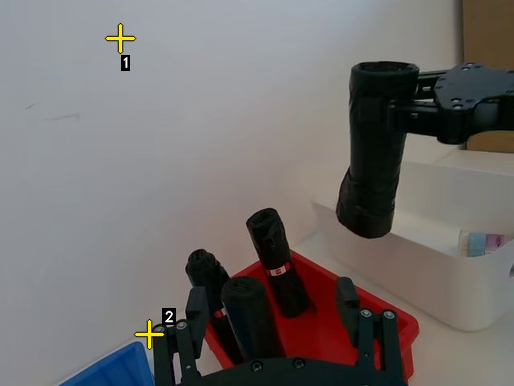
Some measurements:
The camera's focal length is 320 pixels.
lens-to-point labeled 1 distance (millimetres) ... 429
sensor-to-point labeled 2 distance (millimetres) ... 512
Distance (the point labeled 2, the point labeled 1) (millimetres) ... 451
